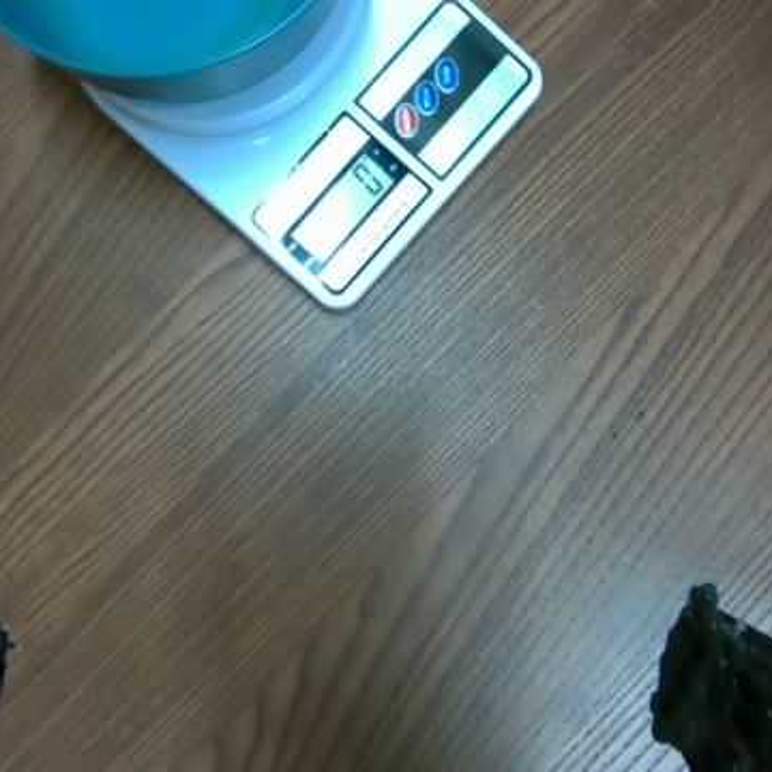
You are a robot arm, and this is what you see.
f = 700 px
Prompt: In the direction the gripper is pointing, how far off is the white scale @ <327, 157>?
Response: around 268 mm

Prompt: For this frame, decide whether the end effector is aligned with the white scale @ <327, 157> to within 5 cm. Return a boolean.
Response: true

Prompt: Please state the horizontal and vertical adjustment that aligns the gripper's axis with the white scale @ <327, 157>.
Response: 6 mm to the left / 26 mm up

